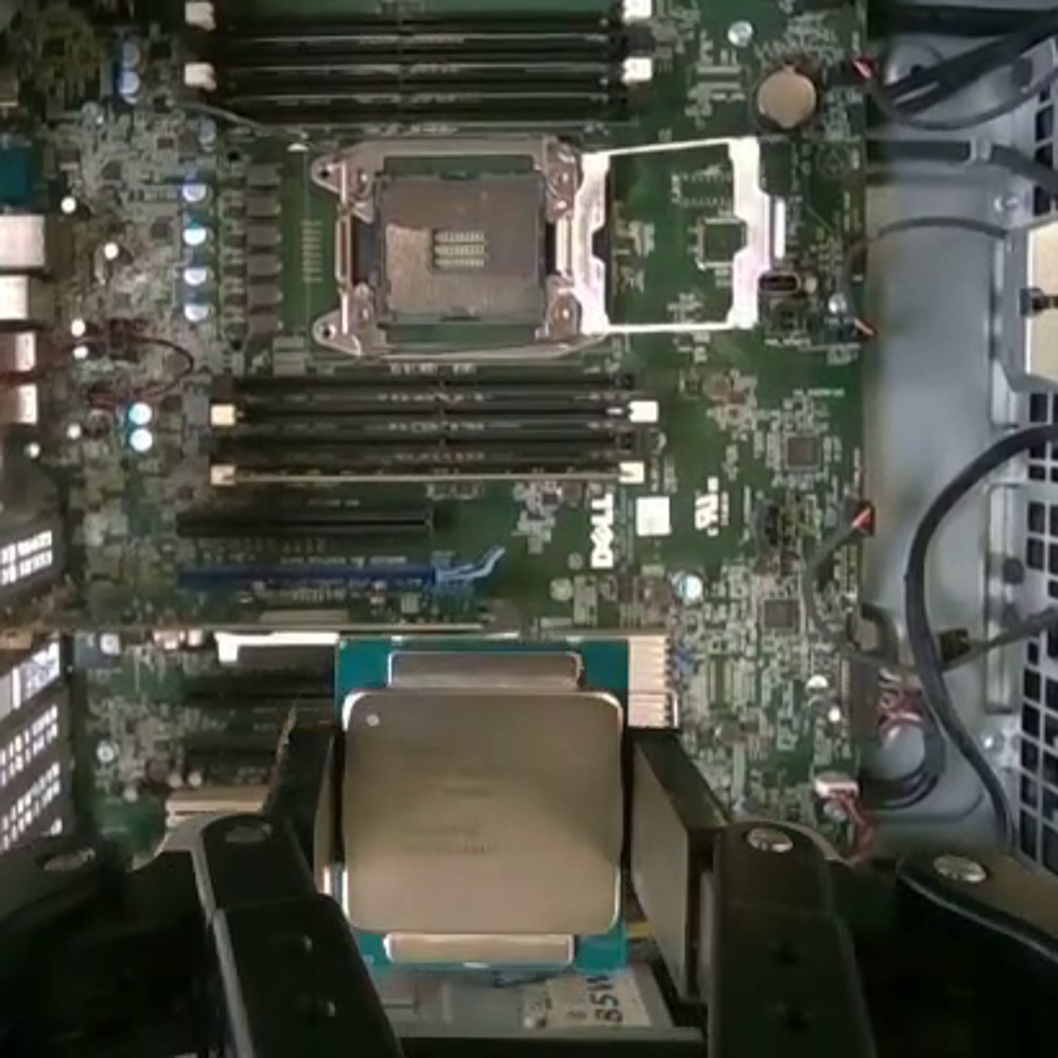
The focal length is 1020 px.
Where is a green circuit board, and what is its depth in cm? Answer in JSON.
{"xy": [294, 292], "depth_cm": 36.0}
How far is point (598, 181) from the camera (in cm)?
34.7
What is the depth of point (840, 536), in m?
0.356
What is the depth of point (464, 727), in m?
0.155
